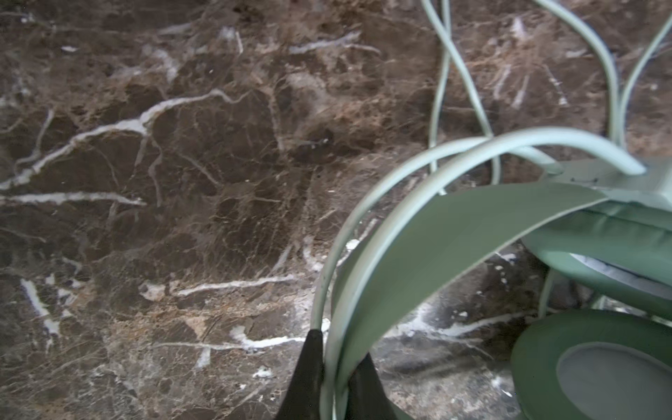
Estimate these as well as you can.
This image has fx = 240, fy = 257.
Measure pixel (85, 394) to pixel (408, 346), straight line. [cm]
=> 22.7 centimetres.
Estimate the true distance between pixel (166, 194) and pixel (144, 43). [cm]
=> 8.9 centimetres.
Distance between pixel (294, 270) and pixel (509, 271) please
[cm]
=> 16.0 centimetres.
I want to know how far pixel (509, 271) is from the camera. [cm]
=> 17.6 centimetres.
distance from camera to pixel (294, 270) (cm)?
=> 16.4 centimetres.
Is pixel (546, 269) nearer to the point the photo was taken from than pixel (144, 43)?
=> No.
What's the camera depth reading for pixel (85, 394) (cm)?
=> 16.0 centimetres.
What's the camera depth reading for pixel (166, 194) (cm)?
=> 15.5 centimetres.
